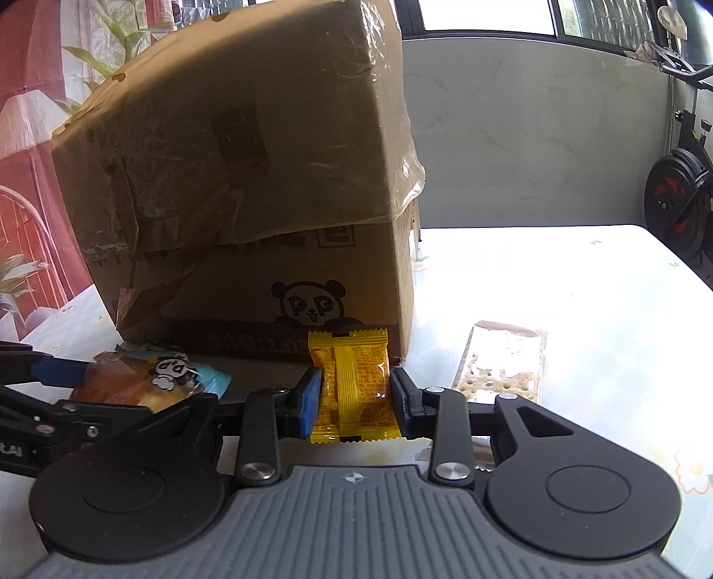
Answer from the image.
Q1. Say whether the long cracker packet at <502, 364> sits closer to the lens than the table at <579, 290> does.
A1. yep

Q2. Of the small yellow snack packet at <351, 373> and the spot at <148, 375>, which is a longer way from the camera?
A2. The farther one is the spot at <148, 375>.

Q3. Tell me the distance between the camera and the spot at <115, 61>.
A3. Approximately 46.7 centimeters.

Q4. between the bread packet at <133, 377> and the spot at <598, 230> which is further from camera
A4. The spot at <598, 230>, by depth.

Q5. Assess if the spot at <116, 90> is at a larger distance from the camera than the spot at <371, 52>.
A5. yep

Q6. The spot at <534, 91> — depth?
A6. 109.1 centimeters.

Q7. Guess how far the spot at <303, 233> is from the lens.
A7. The camera is 17.2 centimeters from the spot at <303, 233>.

